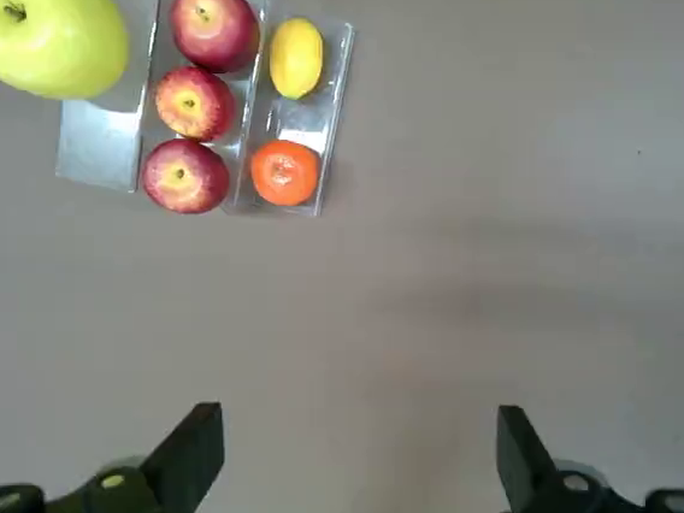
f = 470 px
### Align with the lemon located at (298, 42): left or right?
left

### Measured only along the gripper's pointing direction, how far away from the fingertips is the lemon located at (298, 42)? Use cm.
36.7

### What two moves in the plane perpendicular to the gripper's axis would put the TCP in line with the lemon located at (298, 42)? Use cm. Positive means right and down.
[-9.3, -23.7]

